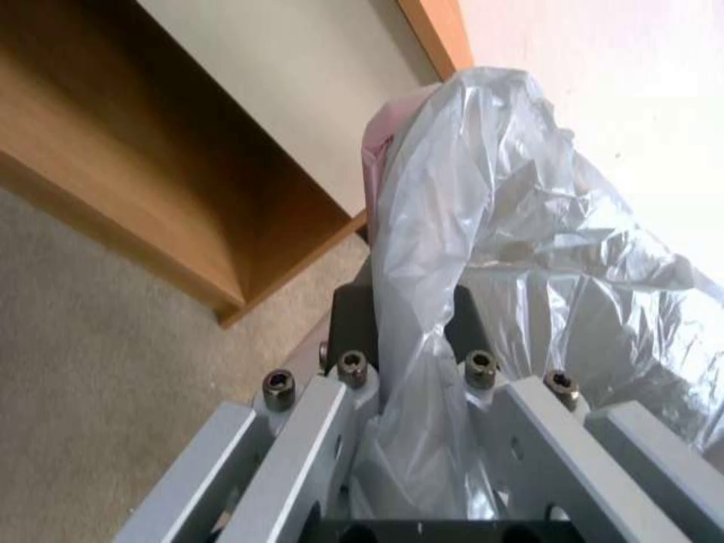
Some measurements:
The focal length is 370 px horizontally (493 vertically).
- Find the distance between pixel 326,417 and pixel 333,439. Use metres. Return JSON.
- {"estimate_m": 0.005}
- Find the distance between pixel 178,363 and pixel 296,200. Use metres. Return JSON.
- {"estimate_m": 0.230}
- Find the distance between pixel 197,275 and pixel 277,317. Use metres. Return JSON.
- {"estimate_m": 0.198}
